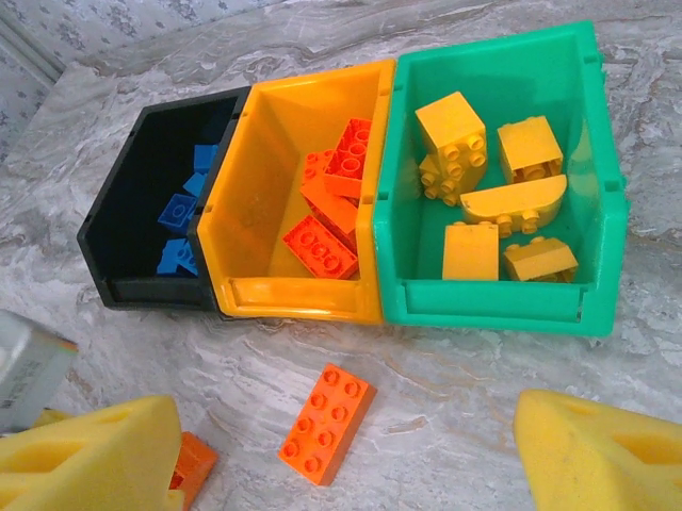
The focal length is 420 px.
Q: For the fingertips, which is closer: the blue lego at (176, 217) or the yellow brick at (472, 245)?
A: the yellow brick
Q: gripper to the orange bin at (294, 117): go left or go right?
A: left
Q: Using the camera on the wrist, should the hand be nudged up or down to point right at the orange brick at (315, 446)?
A: down
Q: State the up/down offset of the orange bin from the gripper's pointing line in the end effector's frame. Measure in centimeters.
A: 2.9 cm up
Q: Which way is the orange brick at (315, 446) from the fingertips, left or right, and how far, in centimeters?
A: 1.6 cm to the left
Q: How deep is the orange brick at (315, 446) relative to the fingertips, in the gripper's pointing direction, in centimeters?
A: 10.3 cm
Q: Can you tell how far the orange bin is from the camera, in centimeters?
A: 34.6 cm
